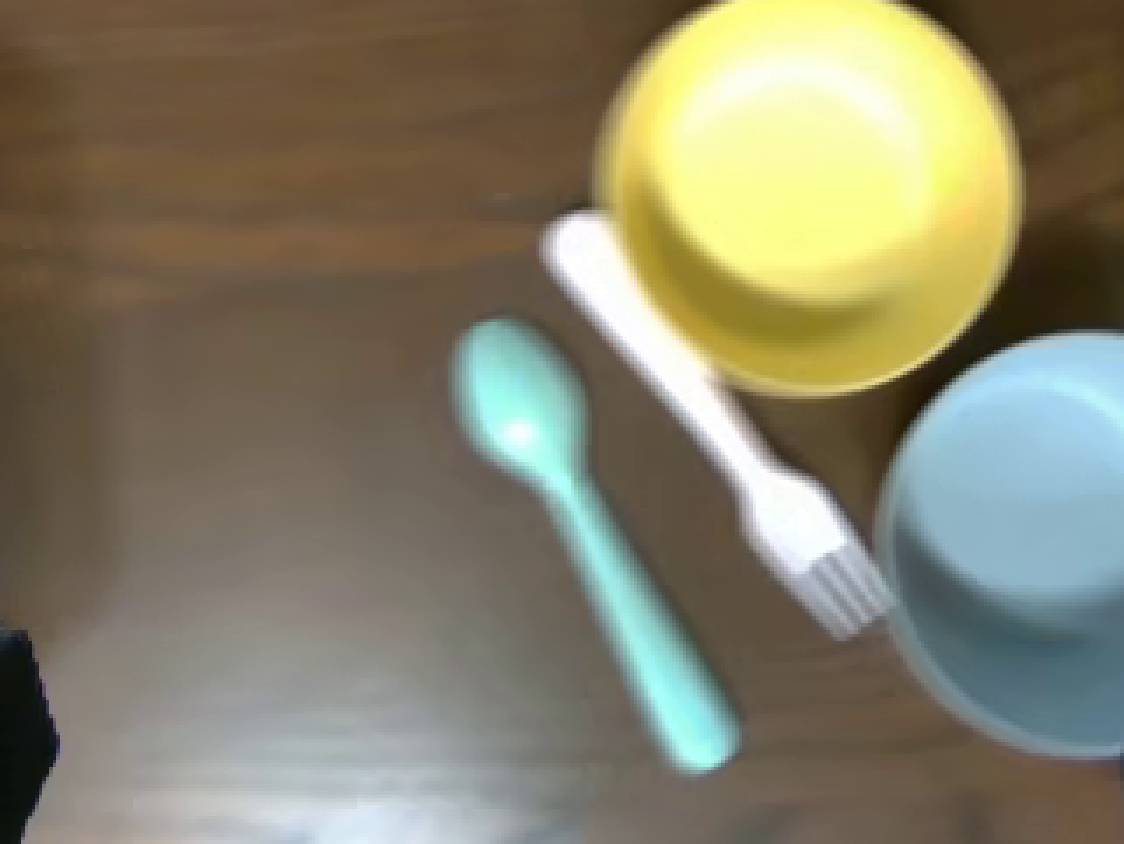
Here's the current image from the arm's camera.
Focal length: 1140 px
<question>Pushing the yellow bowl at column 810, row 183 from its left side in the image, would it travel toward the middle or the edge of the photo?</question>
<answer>the edge</answer>
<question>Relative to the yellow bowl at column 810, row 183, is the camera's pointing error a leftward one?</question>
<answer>yes</answer>
